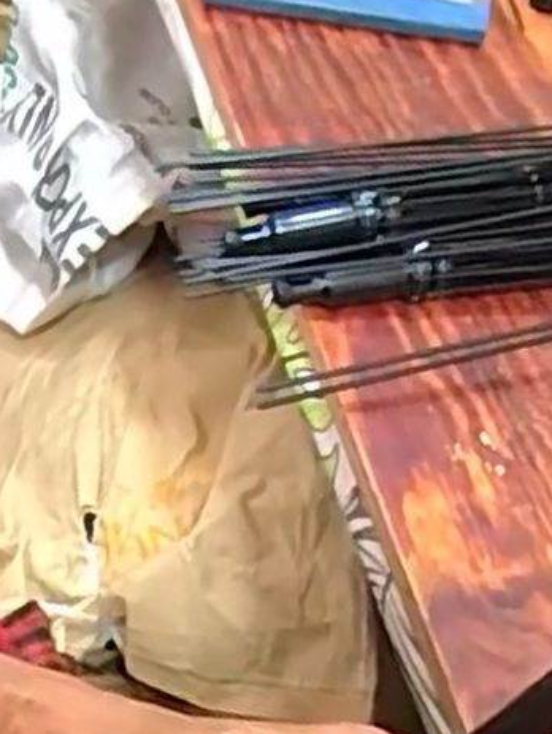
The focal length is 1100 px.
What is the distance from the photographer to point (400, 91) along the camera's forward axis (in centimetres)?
59.3

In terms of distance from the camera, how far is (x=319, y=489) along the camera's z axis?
77.1 cm

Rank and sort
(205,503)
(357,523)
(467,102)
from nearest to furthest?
(357,523) < (467,102) < (205,503)

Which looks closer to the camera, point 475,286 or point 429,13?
point 475,286

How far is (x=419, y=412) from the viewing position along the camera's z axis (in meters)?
0.463

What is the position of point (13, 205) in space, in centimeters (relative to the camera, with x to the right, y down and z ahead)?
(-23.7, -14.6, 97.9)

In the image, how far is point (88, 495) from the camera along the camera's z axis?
0.891 meters

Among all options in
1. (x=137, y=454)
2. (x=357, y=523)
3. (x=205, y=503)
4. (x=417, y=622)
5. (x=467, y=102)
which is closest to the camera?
(x=417, y=622)

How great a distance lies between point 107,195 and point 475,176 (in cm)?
47.5

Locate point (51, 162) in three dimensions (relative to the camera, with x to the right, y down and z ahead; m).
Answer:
(-0.196, -0.178, 0.941)

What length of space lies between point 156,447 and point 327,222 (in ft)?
1.447

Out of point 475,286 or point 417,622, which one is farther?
point 475,286

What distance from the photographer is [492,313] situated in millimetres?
501

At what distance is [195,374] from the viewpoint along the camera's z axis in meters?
0.908

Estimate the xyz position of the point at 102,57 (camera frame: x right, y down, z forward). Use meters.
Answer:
(-0.167, -0.297, 1.030)

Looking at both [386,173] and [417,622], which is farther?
[386,173]

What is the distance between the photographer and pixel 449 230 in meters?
0.490

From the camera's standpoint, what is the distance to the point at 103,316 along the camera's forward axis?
1031 millimetres

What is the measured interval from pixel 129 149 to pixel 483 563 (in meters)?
0.590

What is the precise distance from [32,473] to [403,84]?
1.658ft

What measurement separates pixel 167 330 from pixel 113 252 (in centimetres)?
13.4

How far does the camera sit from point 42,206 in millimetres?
945

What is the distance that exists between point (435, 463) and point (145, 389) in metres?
0.518
